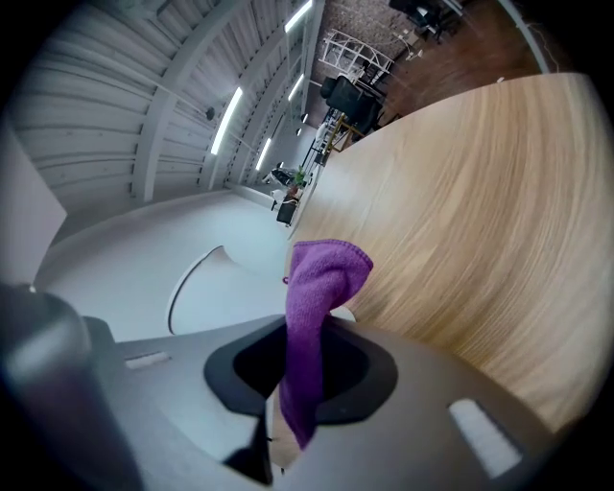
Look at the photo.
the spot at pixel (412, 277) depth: 15 cm.
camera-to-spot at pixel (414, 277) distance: 14 cm.
